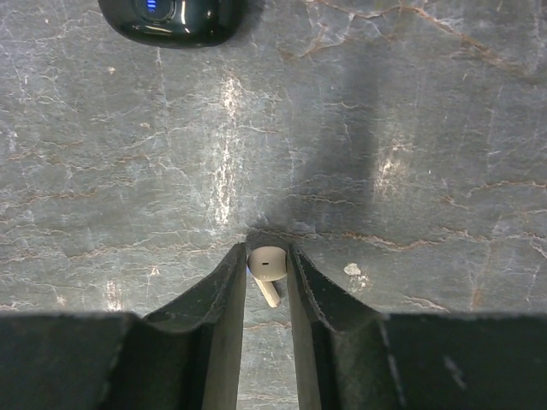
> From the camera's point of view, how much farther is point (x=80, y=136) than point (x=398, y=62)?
1.3 in
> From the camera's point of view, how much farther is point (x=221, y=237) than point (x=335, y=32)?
1.4 in
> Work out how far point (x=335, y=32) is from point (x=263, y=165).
2.3 in
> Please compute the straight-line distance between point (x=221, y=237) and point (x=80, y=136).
3.2 in
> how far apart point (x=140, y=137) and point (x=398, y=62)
4.4 in
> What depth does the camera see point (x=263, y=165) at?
5.6 in
